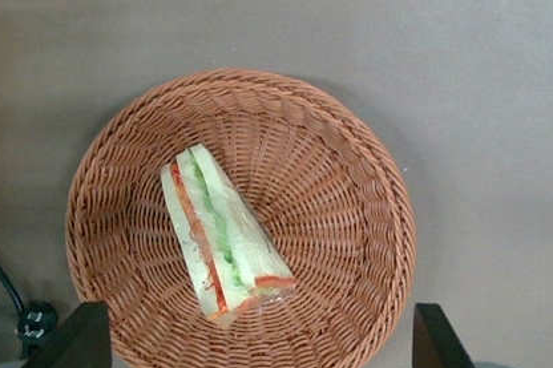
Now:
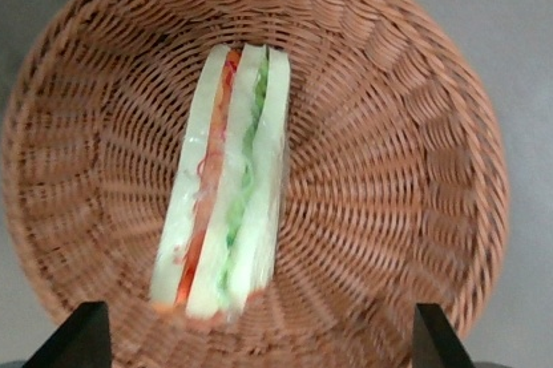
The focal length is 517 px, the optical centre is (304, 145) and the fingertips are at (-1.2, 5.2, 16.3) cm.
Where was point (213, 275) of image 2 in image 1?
[230, 282]
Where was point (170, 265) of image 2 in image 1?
[205, 291]
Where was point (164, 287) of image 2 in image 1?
[209, 305]
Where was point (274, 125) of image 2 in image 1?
[215, 185]
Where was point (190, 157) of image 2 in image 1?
[183, 233]
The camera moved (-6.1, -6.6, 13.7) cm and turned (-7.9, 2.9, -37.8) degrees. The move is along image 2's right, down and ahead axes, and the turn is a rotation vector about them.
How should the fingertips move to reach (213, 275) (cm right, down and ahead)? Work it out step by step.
In image 1: (230, 282)
Lens distortion: small
With the camera's turn undone = (230, 282) rotated by (7.9, -2.9, 37.8) degrees = (161, 133)
Disparity in y = 133 - 275 = -142 px
Pixels from centre = 133 - 145 = -12 px
Depth = (focal length × move down - pixels from centre × move ahead) / disparity = (517 × (-6.6) - (-12) × 13.7) / (-142) = (-3412.2 - (-164.4)) / (-142) = -3247.8 / (-142) = 22.9 cm
Right of the camera = (x - centre x) × depth / focal length = (213 - 304) × 22.9 / 517 = -4.0 cm
Down from the camera = (y - centre y) × depth / focal length = (275 - 145) × 22.9 / 517 = 5.8 cm
Offset = (right, down, depth) - fingertips = (-4.0, 5.8, 22.9) - (-1.2, 5.2, 16.3) = (-2.8, 0.6, 6.6) cm
Is that point where the fingertips would close? no
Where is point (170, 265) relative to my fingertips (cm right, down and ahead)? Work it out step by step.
In image 1: (205, 291)
Lens distortion: small
With the camera's turn undone = (205, 291) rotated by (7.9, -2.9, 37.8) degrees = (135, 125)
Disparity in y = 125 - 265 = -140 px
Pixels from centre = 125 - 145 = -20 px
Depth = (focal length × move down - pixels from centre × move ahead) / disparity = (517 × (-6.6) - (-20) × 13.7) / (-140) = (-3412.2 - (-274)) / (-140) = -3138.2 / (-140) = 22.4 cm
Right of the camera = (x - centre x) × depth / focal length = (170 - 304) × 22.4 / 517 = -5.8 cm
Down from the camera = (y - centre y) × depth / focal length = (265 - 145) × 22.4 / 517 = 5.2 cm
Offset = (right, down, depth) - fingertips = (-5.8, 5.2, 22.4) - (-1.2, 5.2, 16.3) = (-4.6, 0.0, 6.1) cm
Is that point where the fingertips would close? no
